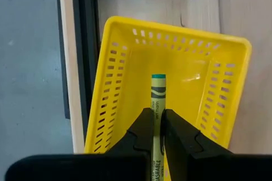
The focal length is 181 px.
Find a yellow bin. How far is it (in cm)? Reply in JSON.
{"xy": [113, 56], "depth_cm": 16.1}
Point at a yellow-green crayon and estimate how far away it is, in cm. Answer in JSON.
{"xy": [158, 92], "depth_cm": 9.9}
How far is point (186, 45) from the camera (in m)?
0.16
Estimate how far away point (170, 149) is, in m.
0.08
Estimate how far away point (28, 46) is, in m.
1.06
